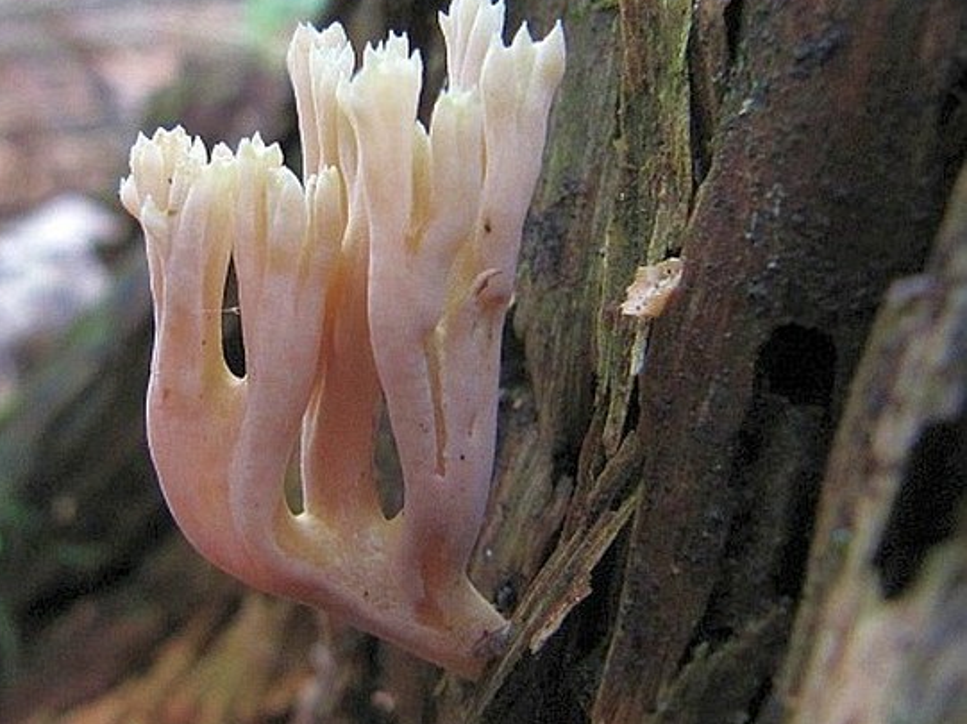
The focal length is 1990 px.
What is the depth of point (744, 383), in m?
0.19
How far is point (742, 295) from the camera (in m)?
0.19
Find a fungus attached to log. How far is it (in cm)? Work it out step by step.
Pixel: (351, 324)
Opposite edges: (313, 603), (388, 40)
Size in the image = √((388 - 313)² + (603 - 40)²) = 568 px
True size ≈ 5.7 cm
Depth = focal length · true size / size in the image = 1990 · 5.7 / 568 = 20.0 cm
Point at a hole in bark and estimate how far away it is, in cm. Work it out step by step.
Pixel: (923, 506)
Opposite edges: (887, 596), (958, 422)
Size in the image = √((958 - 887)² + (596 - 422)²) = 188 px
True size ≈ 1.5 cm
Depth = focal length · true size / size in the image = 1990 · 1.5 / 188 = 15.9 cm
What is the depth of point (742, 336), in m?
0.19
